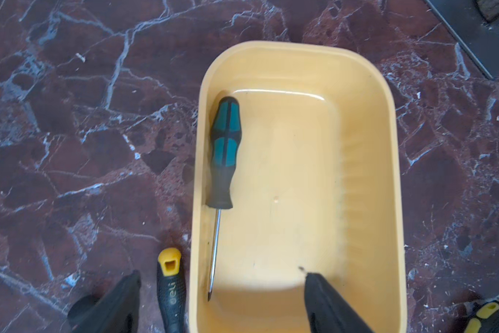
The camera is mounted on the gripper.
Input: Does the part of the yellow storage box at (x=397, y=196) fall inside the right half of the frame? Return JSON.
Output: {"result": "yes"}
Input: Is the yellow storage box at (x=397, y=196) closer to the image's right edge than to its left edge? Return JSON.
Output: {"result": "yes"}
